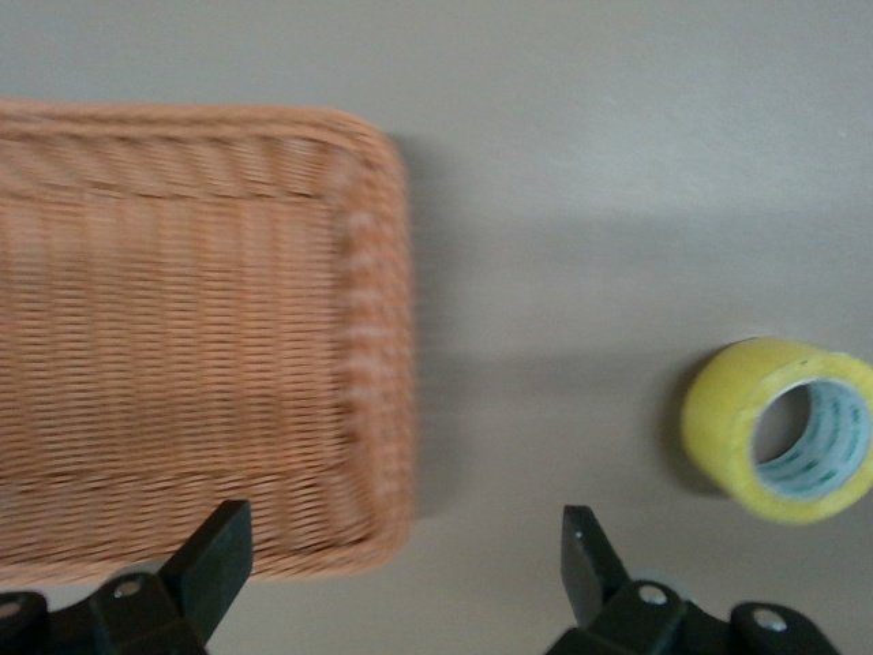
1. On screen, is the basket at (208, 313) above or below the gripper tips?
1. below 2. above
2
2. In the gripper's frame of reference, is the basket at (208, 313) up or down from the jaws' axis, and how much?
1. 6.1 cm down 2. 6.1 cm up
2
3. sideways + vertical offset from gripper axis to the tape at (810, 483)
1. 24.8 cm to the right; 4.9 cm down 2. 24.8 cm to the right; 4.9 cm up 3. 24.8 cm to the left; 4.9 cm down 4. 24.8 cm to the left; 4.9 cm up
1
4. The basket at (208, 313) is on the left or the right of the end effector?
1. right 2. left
2
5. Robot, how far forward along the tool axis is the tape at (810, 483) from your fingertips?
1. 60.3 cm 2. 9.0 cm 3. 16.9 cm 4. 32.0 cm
3
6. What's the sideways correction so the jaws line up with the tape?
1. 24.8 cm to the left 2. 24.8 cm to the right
2
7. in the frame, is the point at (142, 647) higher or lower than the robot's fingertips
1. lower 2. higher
1
